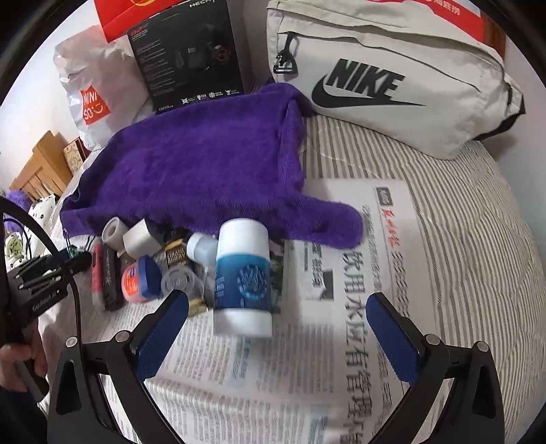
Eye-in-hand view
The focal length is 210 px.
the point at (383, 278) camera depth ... 13.6 centimeters
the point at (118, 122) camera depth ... 30.7 centimeters
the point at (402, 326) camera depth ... 7.1 centimeters
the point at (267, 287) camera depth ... 12.3 centimeters
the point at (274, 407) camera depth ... 9.4 centimeters
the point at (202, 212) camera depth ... 15.5 centimeters
